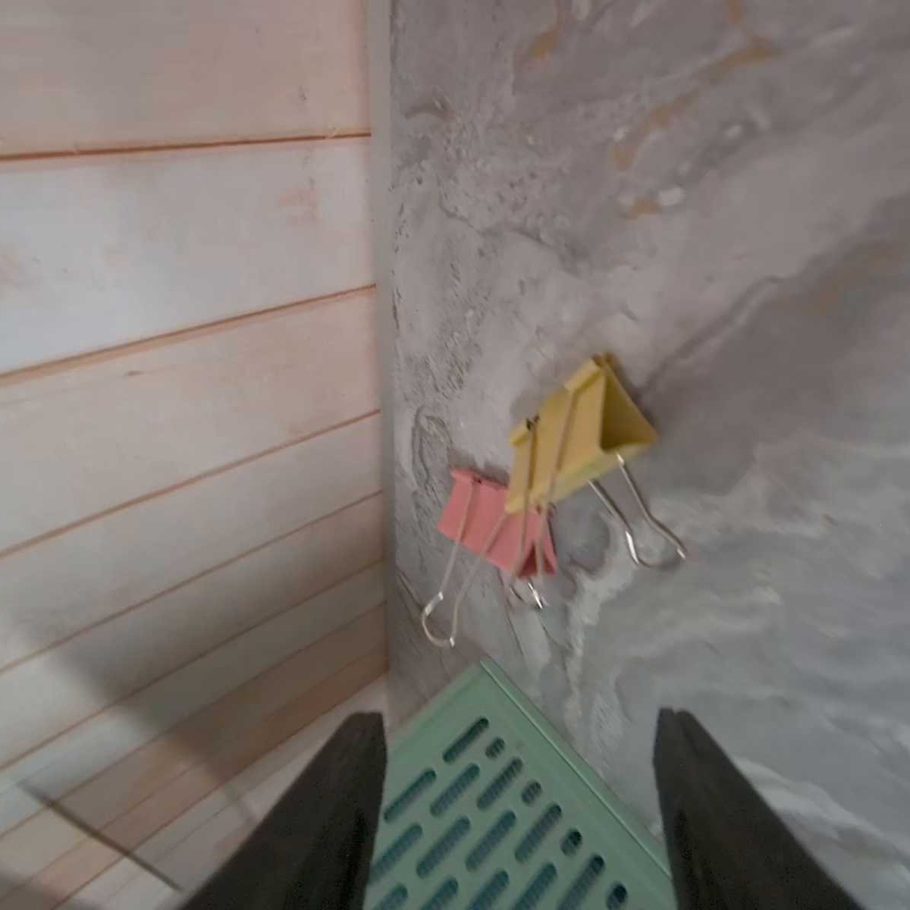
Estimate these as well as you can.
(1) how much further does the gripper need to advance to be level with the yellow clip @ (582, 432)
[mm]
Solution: Approx. 57 mm
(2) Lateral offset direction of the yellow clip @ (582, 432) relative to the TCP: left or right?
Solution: Right
